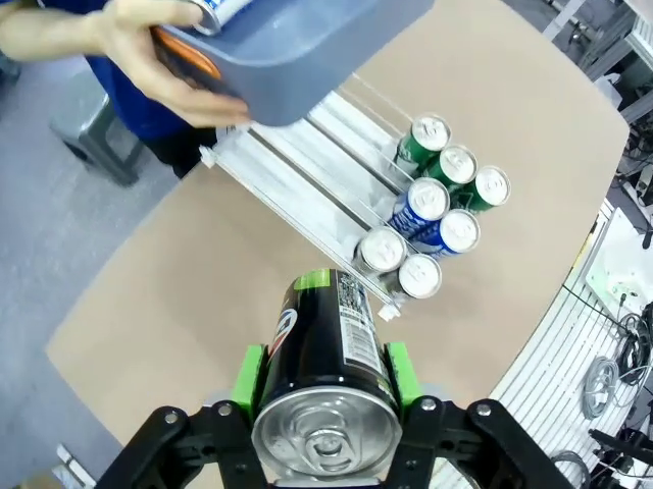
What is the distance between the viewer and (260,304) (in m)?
0.525

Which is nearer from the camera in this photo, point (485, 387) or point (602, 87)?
point (485, 387)

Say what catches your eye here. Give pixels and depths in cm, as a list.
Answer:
- can (329,357): 11.6 cm

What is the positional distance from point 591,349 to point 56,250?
76.99 inches

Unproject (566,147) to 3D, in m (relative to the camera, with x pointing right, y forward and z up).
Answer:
(0.481, 0.614, 0.201)

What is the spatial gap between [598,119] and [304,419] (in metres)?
0.887

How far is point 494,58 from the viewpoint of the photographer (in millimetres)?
630

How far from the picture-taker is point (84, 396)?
47.5cm

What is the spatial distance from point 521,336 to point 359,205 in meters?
0.353

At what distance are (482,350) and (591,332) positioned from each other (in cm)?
41.4

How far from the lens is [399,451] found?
0.085 metres

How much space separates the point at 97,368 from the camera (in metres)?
0.486

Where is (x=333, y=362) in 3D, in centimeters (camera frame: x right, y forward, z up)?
(0.2, 11.3, -3.7)

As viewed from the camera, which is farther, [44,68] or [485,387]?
[44,68]

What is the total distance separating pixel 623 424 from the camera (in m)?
0.669

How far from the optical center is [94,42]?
0.235 m

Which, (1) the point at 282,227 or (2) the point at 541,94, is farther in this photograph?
(2) the point at 541,94

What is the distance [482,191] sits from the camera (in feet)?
1.396
